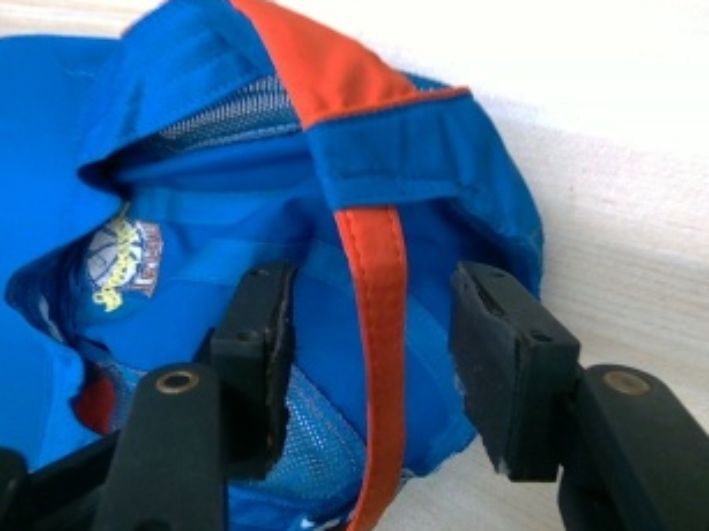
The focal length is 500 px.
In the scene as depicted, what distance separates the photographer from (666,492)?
0.052 m

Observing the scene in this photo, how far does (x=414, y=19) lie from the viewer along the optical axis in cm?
17.4

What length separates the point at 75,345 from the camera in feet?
0.667

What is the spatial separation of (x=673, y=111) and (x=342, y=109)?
3.89 inches

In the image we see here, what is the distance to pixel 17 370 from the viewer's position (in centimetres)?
20.7

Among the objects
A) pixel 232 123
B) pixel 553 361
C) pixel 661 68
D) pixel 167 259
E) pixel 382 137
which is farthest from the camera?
pixel 167 259

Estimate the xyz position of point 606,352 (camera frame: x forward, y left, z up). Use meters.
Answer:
(0.143, -0.070, -0.024)

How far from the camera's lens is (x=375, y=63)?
10.0cm

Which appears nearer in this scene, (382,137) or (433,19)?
(382,137)

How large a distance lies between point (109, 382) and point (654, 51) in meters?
0.221

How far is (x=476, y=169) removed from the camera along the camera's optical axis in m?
0.100

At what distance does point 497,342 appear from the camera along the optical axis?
0.082 m

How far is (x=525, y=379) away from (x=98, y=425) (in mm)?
182

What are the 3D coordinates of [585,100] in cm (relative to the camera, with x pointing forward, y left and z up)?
(15.2, -6.8, 4.9)

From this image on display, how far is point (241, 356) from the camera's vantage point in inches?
2.86

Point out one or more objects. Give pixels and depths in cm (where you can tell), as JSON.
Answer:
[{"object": "round yellow-and-blue emblem", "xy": [121, 266], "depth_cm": 20.6}, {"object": "orange band", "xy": [377, 292]}]

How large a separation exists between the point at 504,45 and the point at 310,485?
6.11 inches

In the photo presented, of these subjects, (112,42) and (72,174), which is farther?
(72,174)
